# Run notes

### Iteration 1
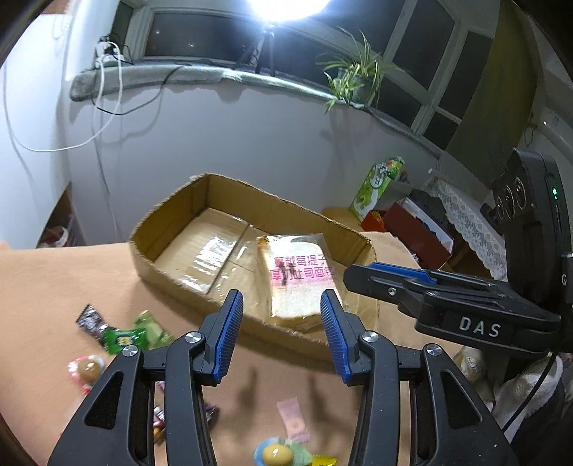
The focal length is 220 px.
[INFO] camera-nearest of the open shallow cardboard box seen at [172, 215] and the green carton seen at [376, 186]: the open shallow cardboard box
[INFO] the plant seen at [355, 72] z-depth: 49.2 cm
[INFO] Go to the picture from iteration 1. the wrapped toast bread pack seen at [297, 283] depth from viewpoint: 23.4 cm

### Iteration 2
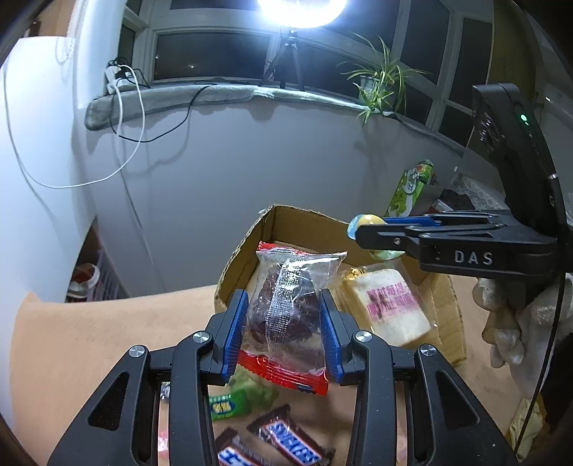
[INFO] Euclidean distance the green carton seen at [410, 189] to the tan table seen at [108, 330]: 98.2 cm
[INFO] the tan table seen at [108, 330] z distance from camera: 16.8 cm
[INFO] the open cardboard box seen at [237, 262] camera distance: 21.2 cm

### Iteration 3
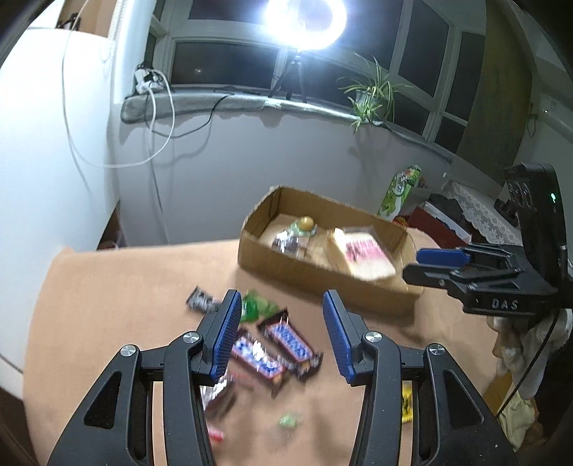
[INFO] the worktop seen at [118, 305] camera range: 20.9 cm
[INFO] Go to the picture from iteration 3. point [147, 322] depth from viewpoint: 20.7 cm

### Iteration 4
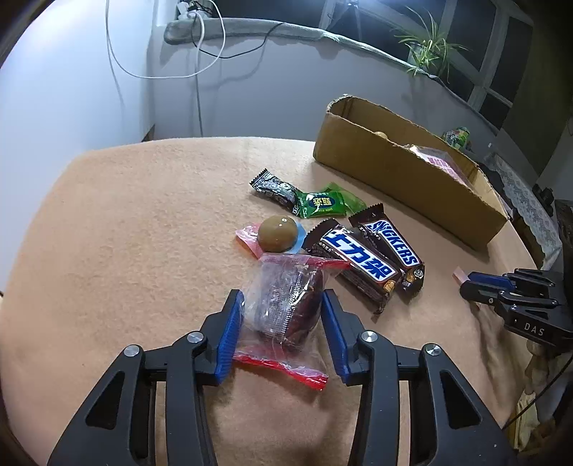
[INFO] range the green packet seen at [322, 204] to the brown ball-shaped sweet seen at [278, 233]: 5.9 cm
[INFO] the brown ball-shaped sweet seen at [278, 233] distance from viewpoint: 14.7 cm
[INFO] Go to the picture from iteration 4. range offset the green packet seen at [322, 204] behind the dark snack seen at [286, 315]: 8.6 cm

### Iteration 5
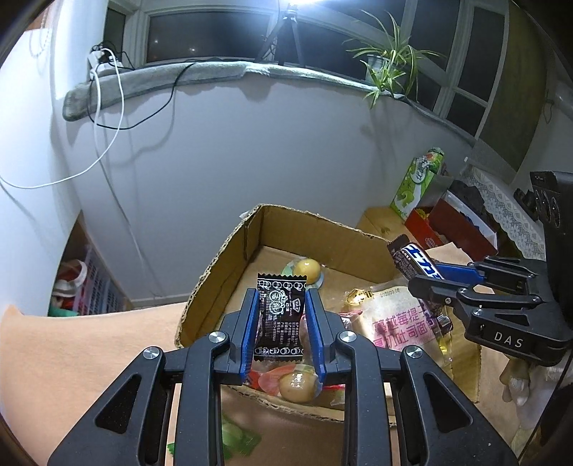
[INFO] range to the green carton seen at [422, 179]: 68.0 cm
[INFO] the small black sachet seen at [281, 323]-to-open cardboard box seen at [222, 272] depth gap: 6.9 cm
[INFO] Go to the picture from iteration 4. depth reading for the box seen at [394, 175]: 20.2 cm
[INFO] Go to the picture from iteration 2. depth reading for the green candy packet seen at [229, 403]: 14.6 cm
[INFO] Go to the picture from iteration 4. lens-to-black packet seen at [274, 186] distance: 18.4 cm
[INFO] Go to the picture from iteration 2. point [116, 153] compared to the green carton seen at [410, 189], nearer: point [116, 153]
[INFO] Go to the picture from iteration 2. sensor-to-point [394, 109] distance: 53.3 cm
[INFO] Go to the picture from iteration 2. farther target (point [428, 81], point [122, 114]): point [428, 81]
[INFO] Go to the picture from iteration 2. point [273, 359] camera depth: 9.7 cm
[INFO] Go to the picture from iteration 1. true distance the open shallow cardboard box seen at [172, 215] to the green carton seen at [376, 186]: 80.4 cm
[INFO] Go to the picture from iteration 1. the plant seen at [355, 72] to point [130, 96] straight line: 62.8 cm
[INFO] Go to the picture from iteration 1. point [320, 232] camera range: 30.8 cm
